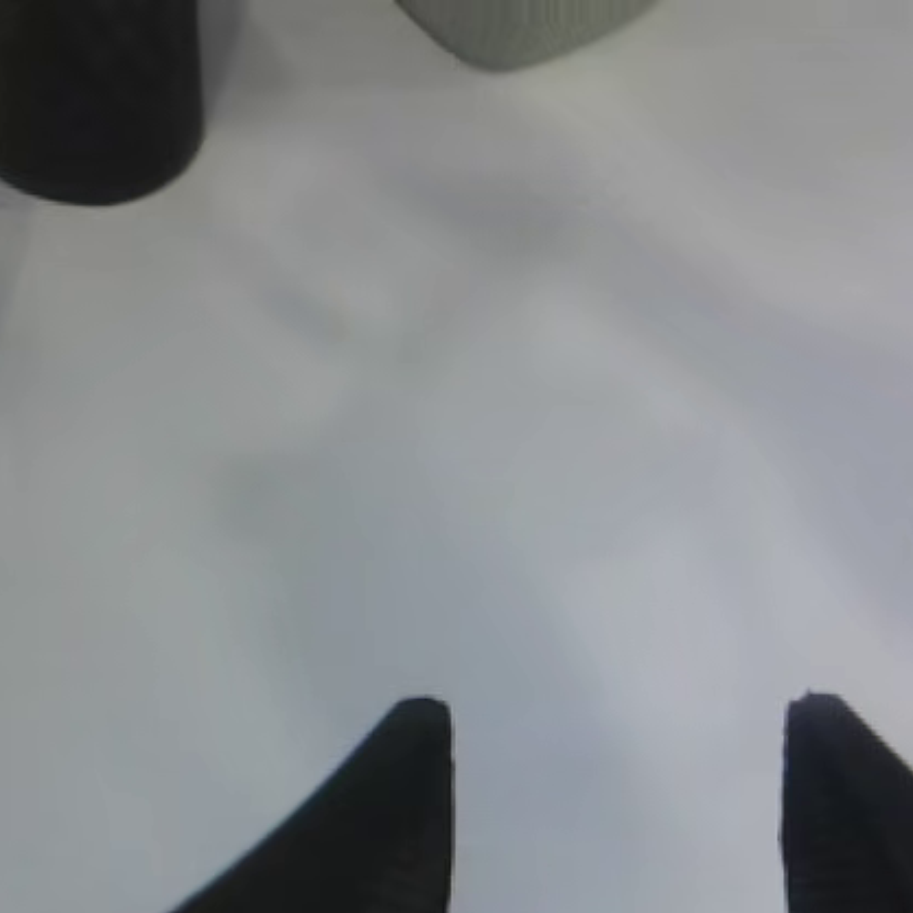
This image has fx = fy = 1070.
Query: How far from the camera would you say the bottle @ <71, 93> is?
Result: 32.7 cm.
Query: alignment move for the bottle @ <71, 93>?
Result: Left 16.3 cm / up 6.7 cm.
